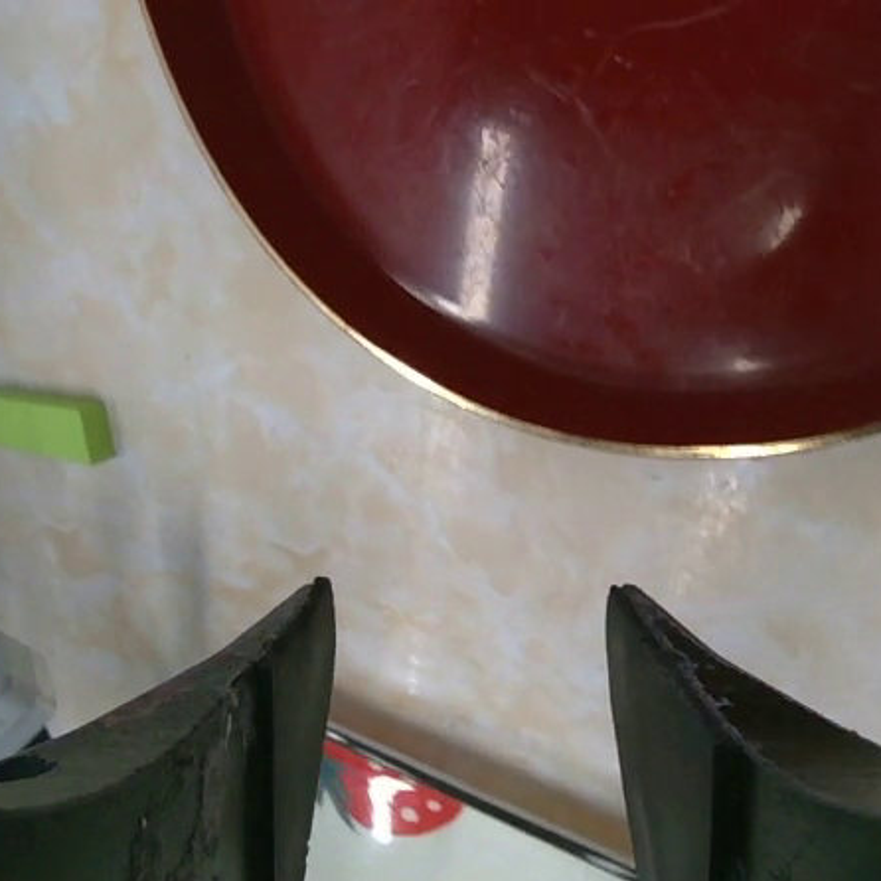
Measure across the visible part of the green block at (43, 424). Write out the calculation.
Physical span ≈ 2.9 cm
Endpoints: (39, 455), (48, 390)
Span in pixels = √((48 - 39)² + (455 - 390)²) = 66 px
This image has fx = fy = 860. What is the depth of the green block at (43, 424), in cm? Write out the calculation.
Distance from the camera = focal length × physical span / span in pixels = 860 × 2.9 / 66 = 37.8 cm
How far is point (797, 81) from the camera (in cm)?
19.5
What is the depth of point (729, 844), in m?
0.072
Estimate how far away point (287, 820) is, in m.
0.105
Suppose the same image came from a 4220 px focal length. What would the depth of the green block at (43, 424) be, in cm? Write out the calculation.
Distance from the camera = focal length × physical span / span in pixels = 4220 × 2.9 / 66 = 185.4 cm
